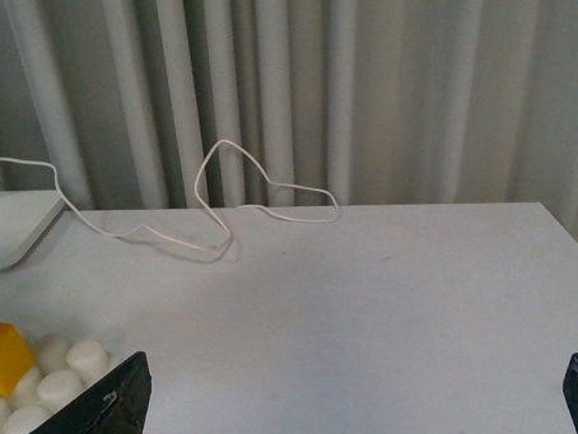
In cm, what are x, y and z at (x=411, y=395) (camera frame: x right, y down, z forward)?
(8.7, 12.6, 34.6)

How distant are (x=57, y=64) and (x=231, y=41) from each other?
0.201m

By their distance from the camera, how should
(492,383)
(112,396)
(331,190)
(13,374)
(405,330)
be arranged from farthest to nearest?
(331,190) → (405,330) → (492,383) → (13,374) → (112,396)

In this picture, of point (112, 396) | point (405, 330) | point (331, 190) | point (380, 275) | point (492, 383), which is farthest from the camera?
point (331, 190)

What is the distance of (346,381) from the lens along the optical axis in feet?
1.181

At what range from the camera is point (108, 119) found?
2.077 ft

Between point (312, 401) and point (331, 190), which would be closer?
point (312, 401)

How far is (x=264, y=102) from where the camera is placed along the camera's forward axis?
1.928 ft

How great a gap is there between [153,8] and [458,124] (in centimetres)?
36.0

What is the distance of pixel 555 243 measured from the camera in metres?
0.521

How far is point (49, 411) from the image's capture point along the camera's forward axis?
1.056 ft

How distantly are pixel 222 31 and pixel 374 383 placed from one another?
0.390m

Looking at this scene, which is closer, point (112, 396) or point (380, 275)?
point (112, 396)

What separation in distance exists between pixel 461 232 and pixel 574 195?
173 mm

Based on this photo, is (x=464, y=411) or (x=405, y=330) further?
(x=405, y=330)

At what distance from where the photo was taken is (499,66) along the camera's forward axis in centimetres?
58.2

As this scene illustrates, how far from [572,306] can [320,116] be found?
0.344m

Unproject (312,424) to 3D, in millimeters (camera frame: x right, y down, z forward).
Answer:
(16, 138, 328)

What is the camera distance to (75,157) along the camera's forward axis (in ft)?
2.066

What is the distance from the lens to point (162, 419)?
33.6cm

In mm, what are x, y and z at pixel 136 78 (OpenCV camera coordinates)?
(-170, -155, 584)

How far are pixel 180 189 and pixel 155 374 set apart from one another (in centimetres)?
32.3

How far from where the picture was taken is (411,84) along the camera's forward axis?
60.0 cm
